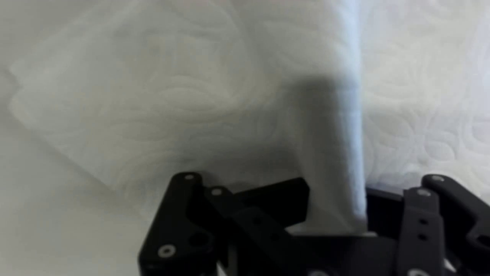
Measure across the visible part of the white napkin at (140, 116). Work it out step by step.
True size: about 14.8 cm
Endpoints: (16, 116), (360, 116)
Size in pixels = 360 - 16 = 344 px
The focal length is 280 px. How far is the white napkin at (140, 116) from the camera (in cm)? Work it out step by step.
Distance from the camera = focal length * true size / size in pixels = 280 * 14.8 / 344 = 12.0 cm
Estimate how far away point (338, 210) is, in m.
0.125
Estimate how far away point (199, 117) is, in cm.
12.9
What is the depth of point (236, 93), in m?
0.127
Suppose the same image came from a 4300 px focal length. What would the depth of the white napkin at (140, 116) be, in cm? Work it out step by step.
Distance from the camera = focal length * true size / size in pixels = 4300 * 14.8 / 344 = 185.0 cm
